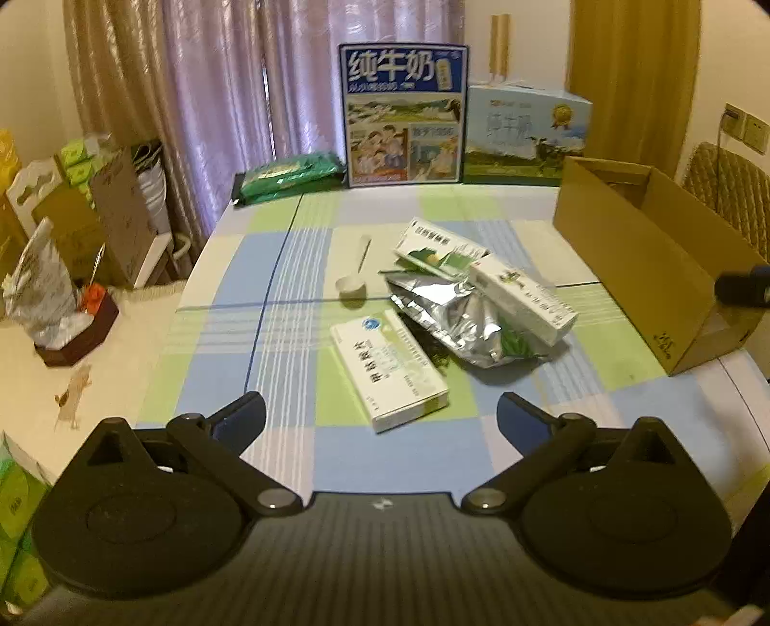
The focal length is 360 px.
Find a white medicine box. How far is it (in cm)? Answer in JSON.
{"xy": [390, 369], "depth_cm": 32.2}
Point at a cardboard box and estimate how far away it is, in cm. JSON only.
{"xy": [660, 270], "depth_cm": 32.1}
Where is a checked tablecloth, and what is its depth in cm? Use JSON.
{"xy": [289, 366], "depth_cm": 35.7}
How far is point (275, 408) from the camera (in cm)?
31.9
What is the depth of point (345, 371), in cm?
35.2
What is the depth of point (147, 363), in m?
0.703
